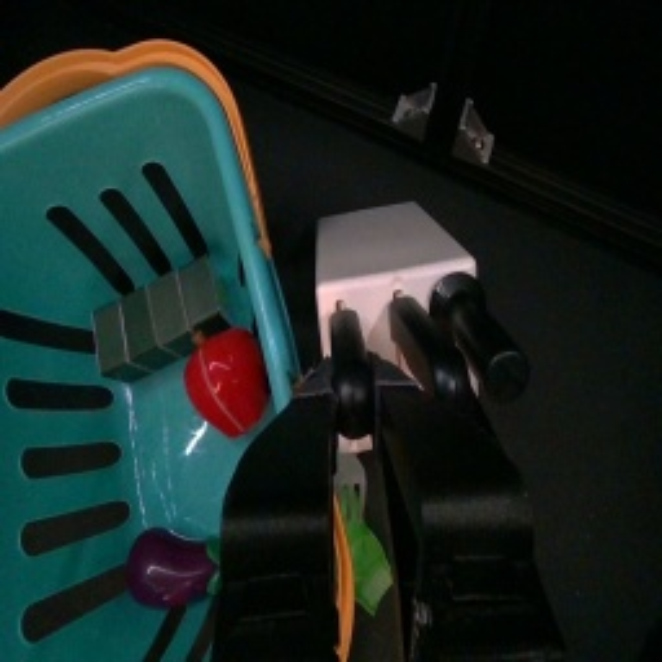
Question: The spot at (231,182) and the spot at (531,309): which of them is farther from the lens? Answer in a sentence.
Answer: Checking the spot at (231,182) against the spot at (531,309), the farther from the camera turns out to be the spot at (531,309).

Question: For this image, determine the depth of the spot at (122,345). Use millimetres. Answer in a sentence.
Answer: In camera coordinates, the spot at (122,345) has a depth of 293 millimeters.

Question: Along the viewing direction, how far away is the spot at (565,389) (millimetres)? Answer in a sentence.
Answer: Looking through the camera, the spot at (565,389) is about 318 millimeters away.

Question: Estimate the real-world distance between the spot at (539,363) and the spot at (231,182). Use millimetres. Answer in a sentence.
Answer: In the real scene, the spot at (539,363) and the spot at (231,182) are separated by 259 millimeters, point to point.

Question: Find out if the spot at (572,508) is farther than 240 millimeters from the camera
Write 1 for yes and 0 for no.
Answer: 1

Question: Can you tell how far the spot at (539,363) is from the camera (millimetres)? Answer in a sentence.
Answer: The estimated depth of the spot at (539,363) from the camera is 323 millimeters.

